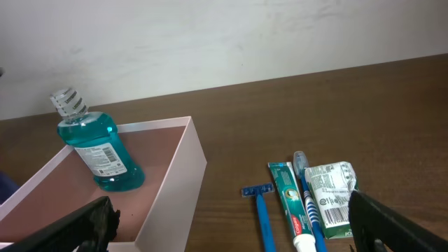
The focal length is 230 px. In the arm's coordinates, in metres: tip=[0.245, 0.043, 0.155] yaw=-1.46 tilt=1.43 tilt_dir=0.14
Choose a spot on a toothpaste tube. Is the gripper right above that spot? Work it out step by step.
Toothpaste tube: pixel (282, 171)
Where the gripper would land: below the picture
Error right in the picture ≈ 0.050 m
Error up in the picture ≈ 0.167 m
Picture right, in the arm's axes = (cos(yaw), sin(yaw)) = (cos(-1.46), sin(-1.46)) = (0.111, -0.994)
Picture up, in the arm's axes = (-sin(yaw), cos(yaw)) = (0.994, 0.111)
Move = error right · picture right + error up · picture up = 0.050 · (0.111, -0.994) + 0.167 · (0.994, 0.111) = (0.172, -0.031) m
Target = tip + move = (0.245, 0.043) + (0.172, -0.031) = (0.417, 0.012) m
Distance to move = √(0.172² + (-0.031)²) = 0.175 m
Lined up (within 0.02 m)? 0.175 ≥ 0.02, so no
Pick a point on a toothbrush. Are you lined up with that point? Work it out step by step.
Toothbrush: pixel (301, 161)
Where the gripper would land: below the picture
Error right in the picture ≈ 0.077 m
Error up in the picture ≈ 0.171 m
Picture right, in the arm's axes = (cos(yaw), sin(yaw)) = (cos(-1.46), sin(-1.46)) = (0.111, -0.994)
Picture up, in the arm's axes = (-sin(yaw), cos(yaw)) = (0.994, 0.111)
Move = error right · picture right + error up · picture up = 0.077 · (0.111, -0.994) + 0.171 · (0.994, 0.111) = (0.179, -0.058) m
Target = tip + move = (0.245, 0.043) + (0.179, -0.058) = (0.424, -0.015) m
Distance to move = √(0.179² + (-0.058)²) = 0.188 m
Lined up (within 0.02 m)? 0.188 ≥ 0.02, so no
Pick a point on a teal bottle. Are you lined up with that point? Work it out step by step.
Teal bottle: pixel (87, 130)
Where the gripper would land: below the picture
Error right in the picture ≈ -0.188 m
Error up in the picture ≈ 0.180 m
Picture right, in the arm's axes = (cos(yaw), sin(yaw)) = (cos(-1.46), sin(-1.46)) = (0.111, -0.994)
Picture up, in the arm's axes = (-sin(yaw), cos(yaw)) = (0.994, 0.111)
Move = error right · picture right + error up · picture up = -0.188 · (0.111, -0.994) + 0.180 · (0.994, 0.111) = (0.158, 0.207) m
Target = tip + move = (0.245, 0.043) + (0.158, 0.207) = (0.403, 0.250) m
Distance to move = √(0.158² + 0.207²) = 0.260 m
Lined up (within 0.02 m)? 0.260 ≥ 0.02, so no
